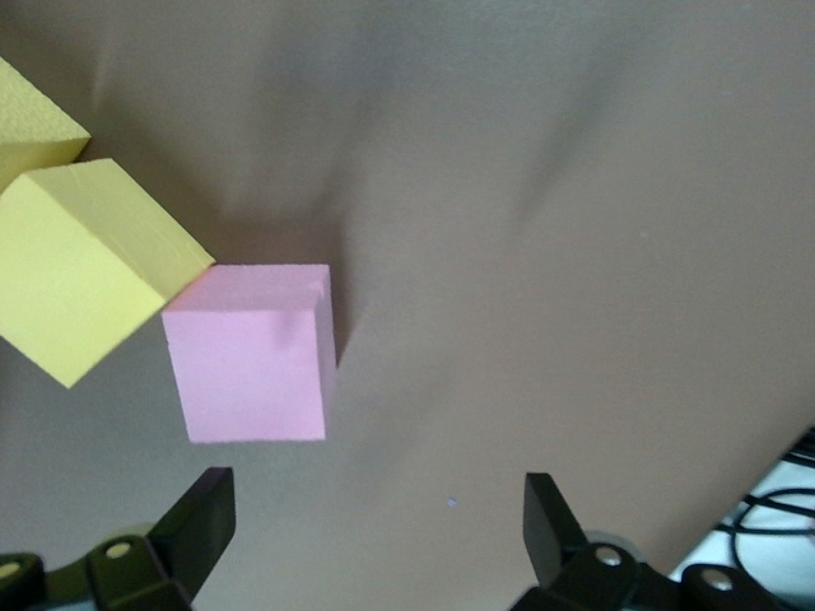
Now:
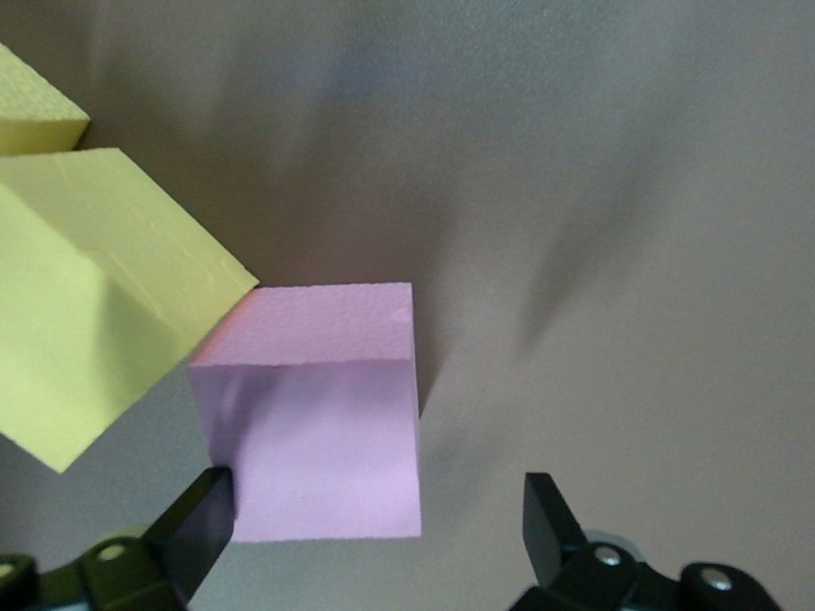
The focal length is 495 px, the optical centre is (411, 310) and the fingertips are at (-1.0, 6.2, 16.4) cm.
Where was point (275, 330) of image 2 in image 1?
[225, 292]
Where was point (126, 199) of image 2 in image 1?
[118, 197]
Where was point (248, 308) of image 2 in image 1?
[207, 278]
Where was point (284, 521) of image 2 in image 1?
[228, 425]
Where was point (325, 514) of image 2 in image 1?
[257, 422]
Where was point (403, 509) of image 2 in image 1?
[311, 419]
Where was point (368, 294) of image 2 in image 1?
[295, 272]
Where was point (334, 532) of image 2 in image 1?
[263, 435]
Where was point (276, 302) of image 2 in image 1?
[228, 275]
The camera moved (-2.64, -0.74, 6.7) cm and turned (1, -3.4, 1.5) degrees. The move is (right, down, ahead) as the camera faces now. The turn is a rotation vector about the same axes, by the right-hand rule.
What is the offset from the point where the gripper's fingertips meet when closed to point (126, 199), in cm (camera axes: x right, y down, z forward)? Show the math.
Same point in image 1: (118, 197)
Lens distortion: small, but there's too little parallax to triangulate reliably
Depth ≈ 14.7 cm
Right of the camera = (x − centre x) × depth / focal length = (126 − 411) × 14.7 / 495 = -8.5 cm
Down from the camera = (y − centre y) × depth / focal length = (199 − 310) × 14.7 / 495 = -3.3 cm
From the fingertips = (right, down, depth) − fingertips = (-8.5, -3.3, 14.7) − (-1.0, 6.2, 16.4) = (-7.5, -9.5, -1.7) cm
Between the fingers? no
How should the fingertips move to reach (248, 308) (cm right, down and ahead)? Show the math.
Same point in image 1: (207, 278)
Lens distortion: small
Without the rotation = (207, 278) rotated by (-1, 3.4, -1.5) degrees = (240, 292)
Parallax in y = 292 − 308 = -16 px
Pixels from centre = 292 − 310 = -18 px
Depth = (focal length × move down − pixels from centre × move ahead) / parallax = (495 × (-0.74) − (-18) × 6.7) / (-16) = (-366.3 − (-120.6)) / (-16) = -245.7 / (-16) = 15.4 cm
Right of the camera = (x − centre x) × depth / focal length = (248 − 411) × 15.4 / 495 = -5.1 cm
Down from the camera = (y − centre y) × depth / focal length = (308 − 310) × 15.4 / 495 = -0.1 cm
From the fingertips = (right, down, depth) − fingertips = (-5.1, -0.1, 15.4) − (-1.0, 6.2, 16.4) = (-4.1, -6.3, -1.0) cm
Between the fingers? no
